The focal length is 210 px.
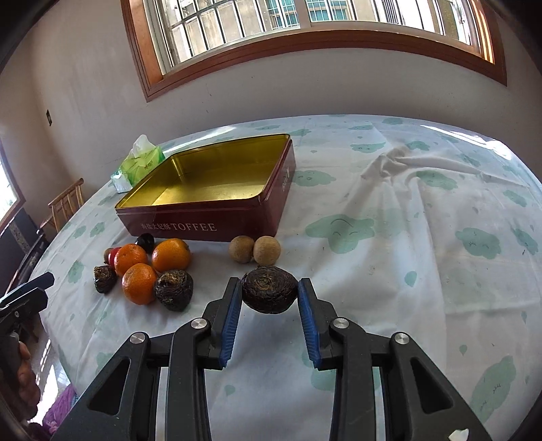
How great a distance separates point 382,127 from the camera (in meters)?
0.392

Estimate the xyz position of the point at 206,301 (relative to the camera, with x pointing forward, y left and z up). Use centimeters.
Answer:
(16.4, 5.4, -5.9)

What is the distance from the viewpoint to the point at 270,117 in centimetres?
68.2

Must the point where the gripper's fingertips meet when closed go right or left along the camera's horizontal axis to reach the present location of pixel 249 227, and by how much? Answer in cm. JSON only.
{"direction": "left", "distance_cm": 2.0}

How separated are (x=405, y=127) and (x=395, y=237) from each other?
1.314 feet

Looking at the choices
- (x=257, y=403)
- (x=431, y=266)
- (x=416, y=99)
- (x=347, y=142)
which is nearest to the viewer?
(x=257, y=403)

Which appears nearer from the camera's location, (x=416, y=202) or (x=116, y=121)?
(x=416, y=202)

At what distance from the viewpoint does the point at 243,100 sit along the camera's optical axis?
0.661 meters

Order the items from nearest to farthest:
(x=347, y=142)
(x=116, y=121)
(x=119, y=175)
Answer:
(x=347, y=142) → (x=119, y=175) → (x=116, y=121)

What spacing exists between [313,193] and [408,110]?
57.8 cm

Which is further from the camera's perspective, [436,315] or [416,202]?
[416,202]

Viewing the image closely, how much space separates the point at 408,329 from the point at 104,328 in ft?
0.915

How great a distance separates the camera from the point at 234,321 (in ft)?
0.309

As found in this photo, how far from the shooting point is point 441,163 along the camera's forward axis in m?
0.244

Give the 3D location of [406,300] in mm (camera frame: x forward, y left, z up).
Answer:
(121, -99, -50)

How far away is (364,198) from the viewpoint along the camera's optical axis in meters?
0.215

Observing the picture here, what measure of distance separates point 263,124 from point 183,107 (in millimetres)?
465

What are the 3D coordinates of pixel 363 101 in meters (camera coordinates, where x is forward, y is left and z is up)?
(0.531, -0.301, 0.416)

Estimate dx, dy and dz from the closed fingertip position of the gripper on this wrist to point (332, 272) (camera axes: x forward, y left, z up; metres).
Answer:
(0.032, -0.050, 0.003)

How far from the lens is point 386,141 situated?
0.997 feet

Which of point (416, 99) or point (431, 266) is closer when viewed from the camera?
point (431, 266)

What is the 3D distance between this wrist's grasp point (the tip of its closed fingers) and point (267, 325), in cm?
3.3

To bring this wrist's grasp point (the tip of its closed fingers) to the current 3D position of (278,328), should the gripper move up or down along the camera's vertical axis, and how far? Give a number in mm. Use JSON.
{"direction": "down", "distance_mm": 32}

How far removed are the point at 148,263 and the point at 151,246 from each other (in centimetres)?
2.7

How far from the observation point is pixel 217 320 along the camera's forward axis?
3.20 inches

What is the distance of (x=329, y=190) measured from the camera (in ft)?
0.810

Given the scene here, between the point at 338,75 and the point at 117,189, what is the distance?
2.385ft
